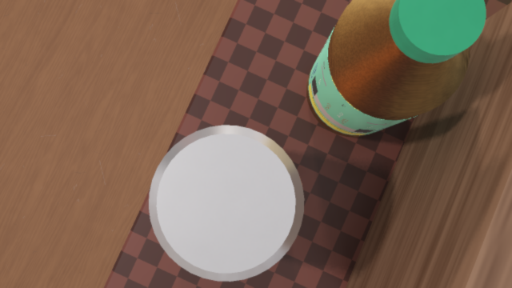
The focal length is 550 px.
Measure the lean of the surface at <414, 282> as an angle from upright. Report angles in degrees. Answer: About 0 deg
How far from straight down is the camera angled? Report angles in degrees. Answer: About 4 deg
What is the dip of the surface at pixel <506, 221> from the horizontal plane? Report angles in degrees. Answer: About 0 deg
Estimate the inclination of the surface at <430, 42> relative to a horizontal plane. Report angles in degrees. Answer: About 0 deg
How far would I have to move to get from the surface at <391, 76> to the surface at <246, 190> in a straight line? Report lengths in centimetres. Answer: About 7.5 cm
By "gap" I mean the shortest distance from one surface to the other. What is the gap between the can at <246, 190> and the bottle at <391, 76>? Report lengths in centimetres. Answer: About 3.8 cm
